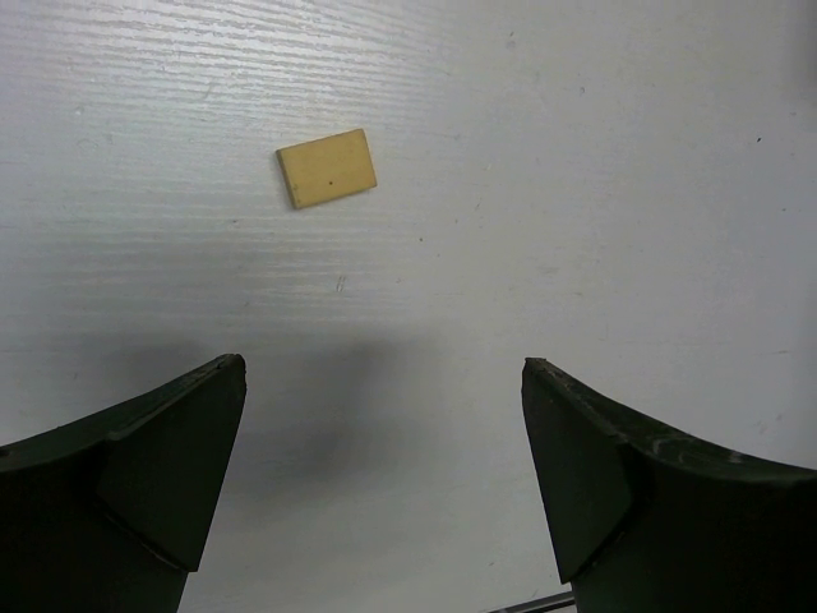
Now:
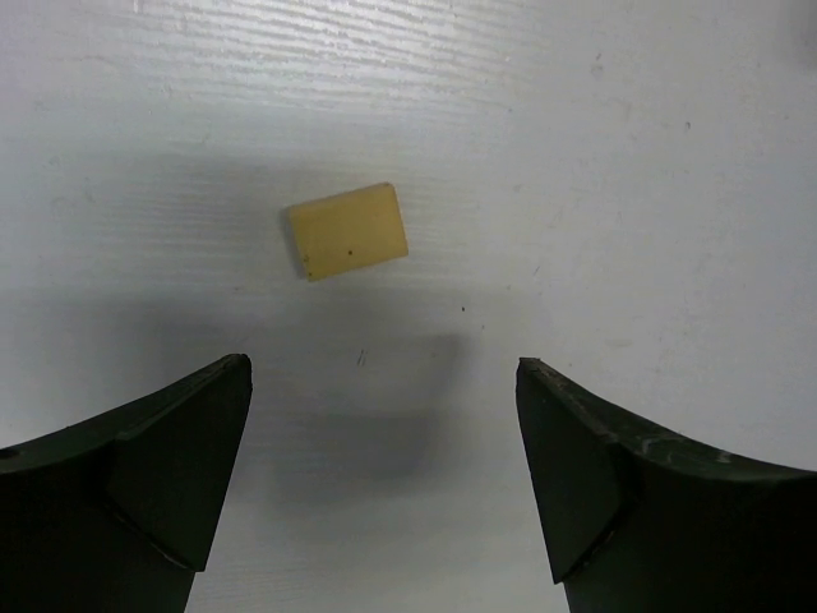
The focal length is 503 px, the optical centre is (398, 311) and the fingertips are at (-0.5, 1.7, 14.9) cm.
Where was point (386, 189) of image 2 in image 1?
[358, 133]
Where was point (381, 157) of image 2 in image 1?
[351, 110]
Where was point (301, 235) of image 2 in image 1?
[291, 169]
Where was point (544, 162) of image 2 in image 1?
[477, 116]
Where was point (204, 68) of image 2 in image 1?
[207, 34]
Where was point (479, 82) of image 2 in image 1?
[423, 51]
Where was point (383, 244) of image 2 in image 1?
[357, 177]
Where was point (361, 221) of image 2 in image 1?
[339, 157]
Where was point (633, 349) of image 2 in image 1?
[559, 275]
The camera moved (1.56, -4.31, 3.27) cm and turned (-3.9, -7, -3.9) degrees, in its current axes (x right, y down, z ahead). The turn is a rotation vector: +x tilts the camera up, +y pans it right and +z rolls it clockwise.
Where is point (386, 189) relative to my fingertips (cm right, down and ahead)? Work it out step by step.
Same point in image 1: (358, 133)
Lens distortion: small
Without the rotation = (358, 133) rotated by (3.9, 7, 3.9) degrees = (433, 93)
Disparity in y = 93 - 189 = -96 px
Pixels from centre = 93 - 311 = -218 px
Depth = (focal length * move down - pixels from centre * move ahead) / disparity = (503 * (-4.31) - (-218) * 3.27) / (-96) = (-2167.93 - (-712.86)) / (-96) = -1455.07 / (-96) = 15.2 cm
Right of the camera = (x - centre x) * depth / focal length = (386 - 398) * 15.2 / 503 = -0.4 cm
Down from the camera = (y - centre y) * depth / focal length = (189 - 311) * 15.2 / 503 = -3.7 cm
From the fingertips = (right, down, depth) - fingertips = (-0.4, -3.7, 15.2) - (-0.5, 1.7, 14.9) = (0.1, -5.4, 0.3) cm
Between the fingers? no
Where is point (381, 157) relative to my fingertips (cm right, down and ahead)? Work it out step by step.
Same point in image 1: (351, 110)
Lens distortion: small
Without the rotation = (351, 110) rotated by (3.9, 7, 3.9) degrees = (427, 69)
Disparity in y = 69 - 157 = -88 px
Pixels from centre = 69 - 311 = -242 px
Depth = (focal length * move down - pixels from centre * move ahead) / disparity = (503 * (-4.31) - (-242) * 3.27) / (-88) = (-2167.93 - (-791.34)) / (-88) = -1376.59 / (-88) = 15.6 cm
Right of the camera = (x - centre x) * depth / focal length = (381 - 398) * 15.6 / 503 = -0.5 cm
Down from the camera = (y - centre y) * depth / focal length = (157 - 311) * 15.6 / 503 = -4.8 cm
From the fingertips = (right, down, depth) - fingertips = (-0.5, -4.8, 15.6) - (-0.5, 1.7, 14.9) = (0.0, -6.5, 0.7) cm
Between the fingers? no
